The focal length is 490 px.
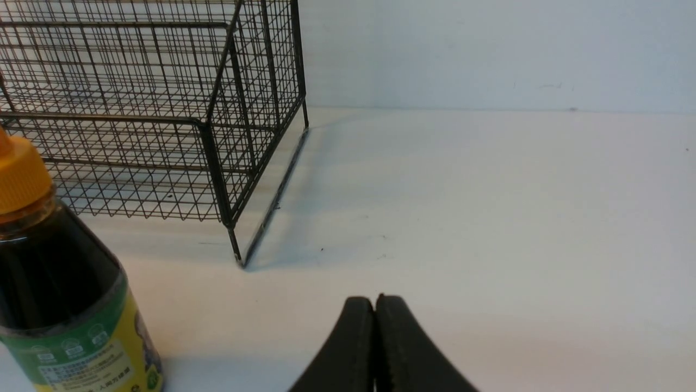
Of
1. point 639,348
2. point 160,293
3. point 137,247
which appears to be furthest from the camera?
point 137,247

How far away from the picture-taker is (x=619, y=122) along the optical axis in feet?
1.718

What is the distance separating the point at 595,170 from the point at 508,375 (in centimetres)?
24.8

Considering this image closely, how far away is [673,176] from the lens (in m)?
0.440

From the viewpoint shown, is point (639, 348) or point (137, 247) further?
point (137, 247)

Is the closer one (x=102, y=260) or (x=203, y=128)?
(x=102, y=260)

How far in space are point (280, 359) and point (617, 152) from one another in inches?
14.72

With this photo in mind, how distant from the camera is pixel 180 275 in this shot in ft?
1.192

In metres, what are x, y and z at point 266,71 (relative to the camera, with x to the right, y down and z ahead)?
(-0.090, -0.130, 0.481)

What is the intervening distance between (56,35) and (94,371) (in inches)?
19.34

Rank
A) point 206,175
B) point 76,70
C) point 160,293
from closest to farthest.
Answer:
point 160,293
point 206,175
point 76,70

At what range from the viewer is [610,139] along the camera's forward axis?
496mm

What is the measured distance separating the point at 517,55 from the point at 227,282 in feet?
1.249

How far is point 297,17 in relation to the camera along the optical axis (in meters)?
0.483

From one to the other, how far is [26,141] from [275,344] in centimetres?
17.8

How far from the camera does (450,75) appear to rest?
0.549 m

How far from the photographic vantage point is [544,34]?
510 mm

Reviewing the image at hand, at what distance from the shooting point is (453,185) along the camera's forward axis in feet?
1.445

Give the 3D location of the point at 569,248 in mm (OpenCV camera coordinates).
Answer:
(158, 33, 370)

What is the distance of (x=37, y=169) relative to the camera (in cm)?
19.6

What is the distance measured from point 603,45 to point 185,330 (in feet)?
1.566

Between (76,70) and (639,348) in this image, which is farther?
(76,70)

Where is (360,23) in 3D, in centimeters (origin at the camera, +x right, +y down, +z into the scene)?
(0.3, -19.4, 52.8)
